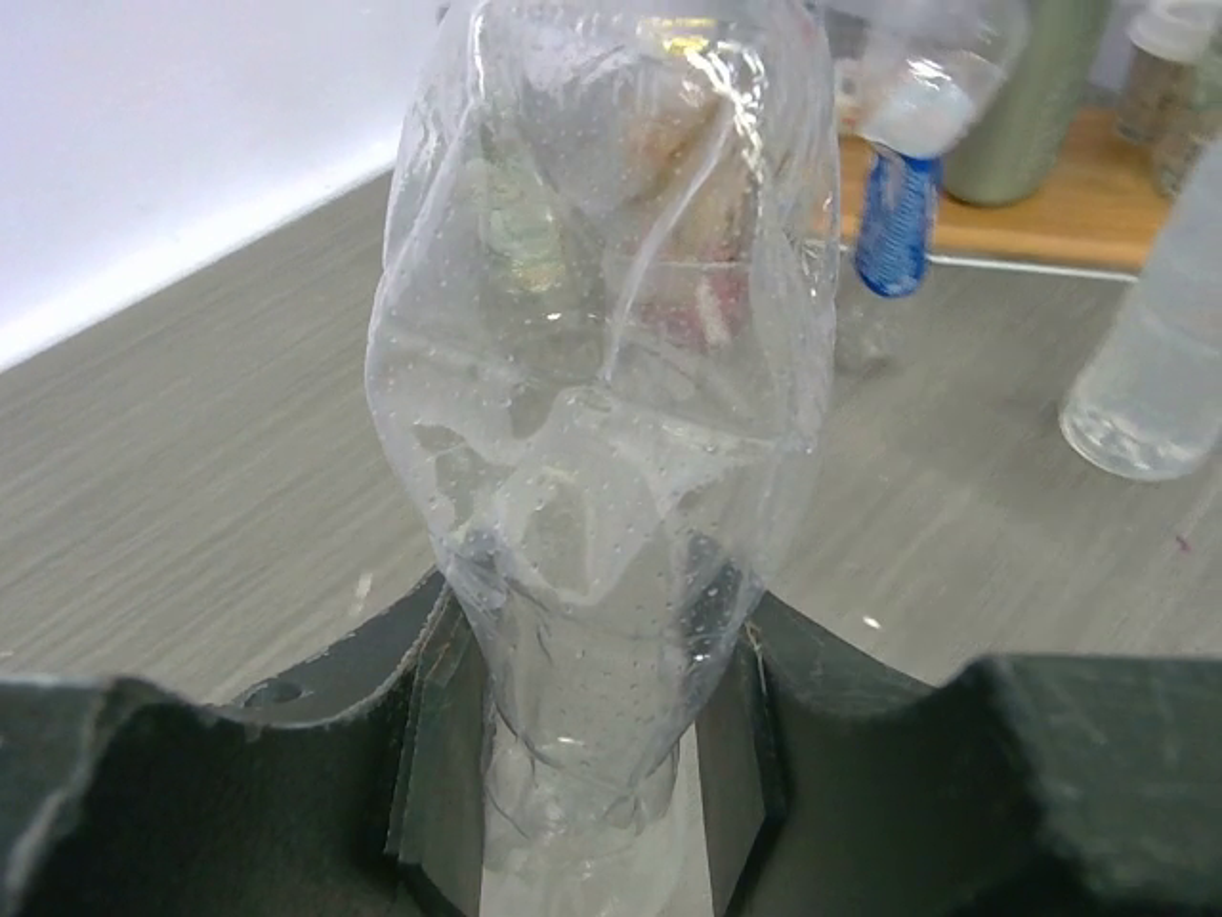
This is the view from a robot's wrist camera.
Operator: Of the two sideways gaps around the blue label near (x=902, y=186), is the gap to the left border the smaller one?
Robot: no
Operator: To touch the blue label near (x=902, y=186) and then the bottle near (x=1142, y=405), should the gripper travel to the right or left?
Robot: right
